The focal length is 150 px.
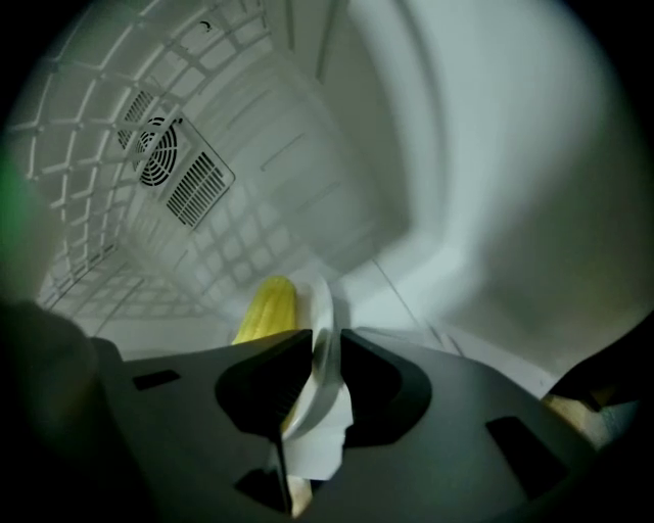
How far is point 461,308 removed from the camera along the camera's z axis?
0.253ft

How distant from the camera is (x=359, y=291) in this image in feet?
0.46

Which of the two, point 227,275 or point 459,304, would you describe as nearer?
point 459,304

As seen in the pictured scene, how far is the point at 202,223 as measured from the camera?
0.16 m

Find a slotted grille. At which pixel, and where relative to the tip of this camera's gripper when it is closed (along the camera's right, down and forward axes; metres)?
(199, 189), offset (-0.141, -0.133, 0.031)

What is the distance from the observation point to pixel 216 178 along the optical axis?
5.35 inches

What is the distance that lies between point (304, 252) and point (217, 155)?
151 mm

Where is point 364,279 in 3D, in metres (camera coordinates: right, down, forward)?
(0.034, 0.020, 0.147)

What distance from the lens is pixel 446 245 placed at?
101 millimetres

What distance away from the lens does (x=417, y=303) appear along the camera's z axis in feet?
0.33

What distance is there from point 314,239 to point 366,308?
105mm

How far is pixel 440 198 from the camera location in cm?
8.0

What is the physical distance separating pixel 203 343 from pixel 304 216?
0.26 metres

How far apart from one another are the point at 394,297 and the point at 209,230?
0.715ft

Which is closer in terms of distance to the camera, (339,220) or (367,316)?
(367,316)

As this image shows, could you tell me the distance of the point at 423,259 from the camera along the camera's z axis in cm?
11.7

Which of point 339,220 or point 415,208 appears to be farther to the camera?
point 339,220

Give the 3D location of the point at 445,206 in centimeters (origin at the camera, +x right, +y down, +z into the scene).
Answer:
(7.3, -3.3, 8.1)
